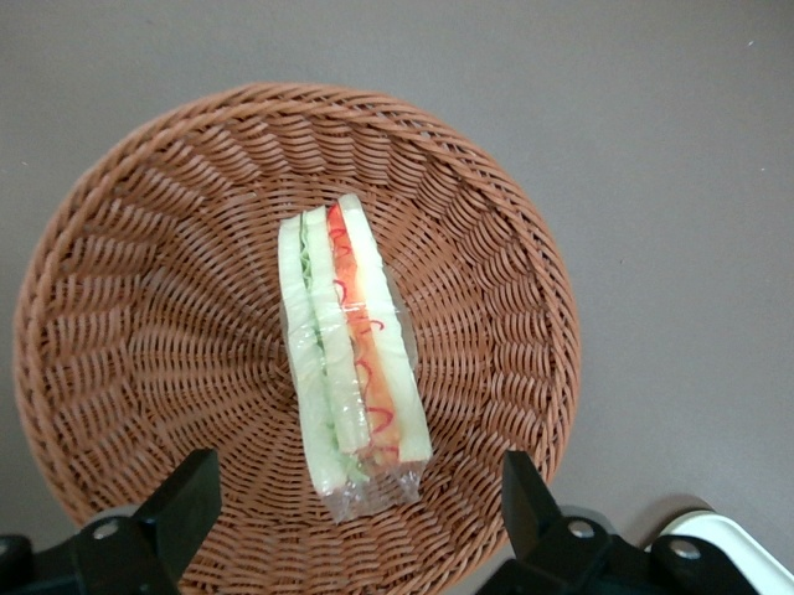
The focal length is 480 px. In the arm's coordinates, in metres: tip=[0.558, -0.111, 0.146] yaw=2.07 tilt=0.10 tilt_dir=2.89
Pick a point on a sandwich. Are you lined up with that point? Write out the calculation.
Sandwich: pixel (351, 335)
Where the gripper would land: (364, 437)
Gap right in the picture ≈ -0.005 m
Gap up in the picture ≈ 0.035 m
Picture right, in the arm's axes = (cos(yaw), sin(yaw)) = (cos(2.07), sin(2.07)) = (-0.479, 0.878)
Picture up, in the arm's axes = (-sin(yaw), cos(yaw)) = (-0.878, -0.479)
Move = gap right × picture right + gap up × picture up = -0.005 × (-0.479, 0.878) + 0.035 × (-0.878, -0.479) = (-0.028, -0.021) m
Goal = tip + move = (0.558, -0.111) + (-0.028, -0.021) = (0.530, -0.132) m
Length of the move = √((-0.028)² + (-0.021)²) = 0.035 m
Lined up (within 0.02 m)? 0.035 ≥ 0.02, so no
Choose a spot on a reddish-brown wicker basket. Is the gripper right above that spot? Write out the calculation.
Reddish-brown wicker basket: pixel (150, 322)
Where the gripper would land: (364, 437)
Gap right in the picture ≈ -0.126 m
Gap up in the picture ≈ 0.031 m
Picture right, in the arm's axes = (cos(yaw), sin(yaw)) = (cos(2.07), sin(2.07)) = (-0.479, 0.878)
Picture up, in the arm's axes = (-sin(yaw), cos(yaw)) = (-0.878, -0.479)
Move = gap right × picture right + gap up × picture up = -0.126 × (-0.479, 0.878) + 0.031 × (-0.878, -0.479) = (0.033, -0.125) m
Goal = tip + move = (0.558, -0.111) + (0.033, -0.125) = (0.591, -0.236) m
Length of the move = √(0.033² + (-0.125)²) = 0.129 m
Lined up (within 0.02 m)? 0.129 ≥ 0.02, so no
